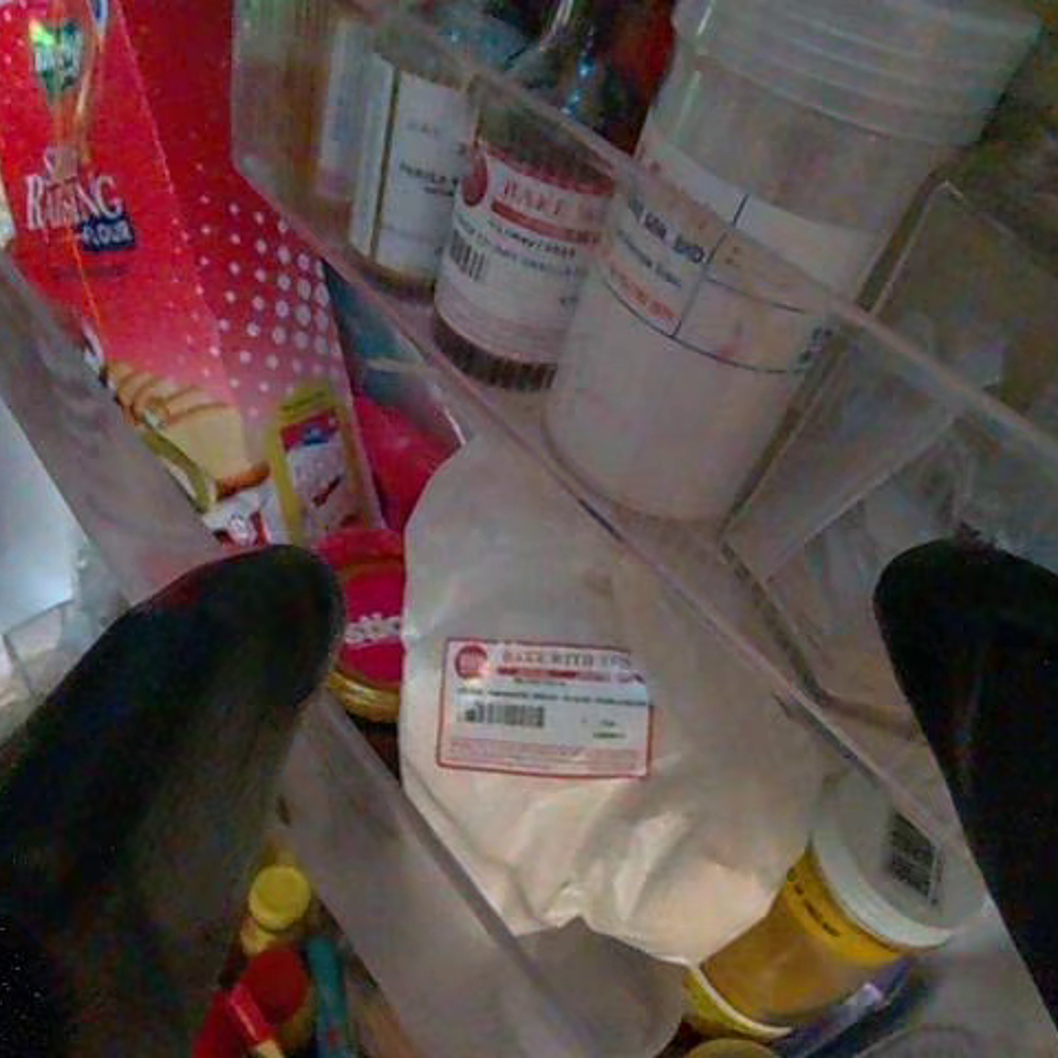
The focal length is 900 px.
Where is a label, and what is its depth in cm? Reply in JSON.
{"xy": [563, 710], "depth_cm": 23.2}
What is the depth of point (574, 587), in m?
0.238
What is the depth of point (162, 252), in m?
0.306
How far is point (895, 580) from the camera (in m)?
0.099
